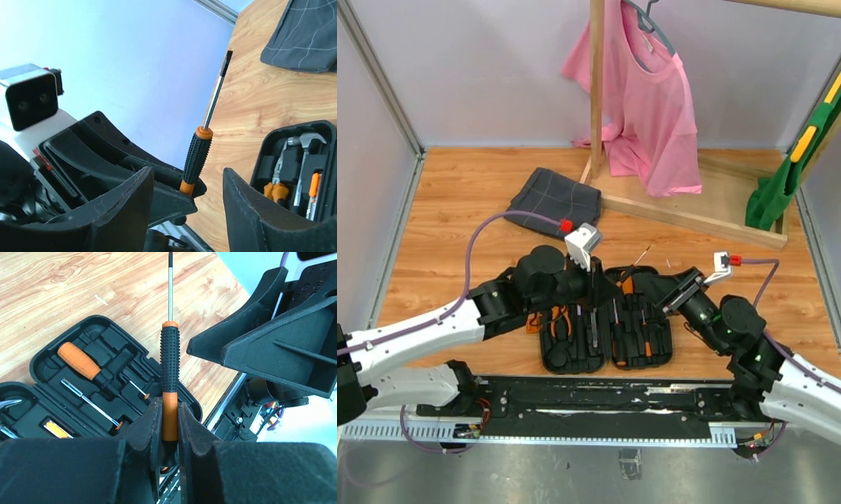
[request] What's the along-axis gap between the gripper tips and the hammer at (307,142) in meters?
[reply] 0.143 meters
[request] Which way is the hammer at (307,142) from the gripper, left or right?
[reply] right
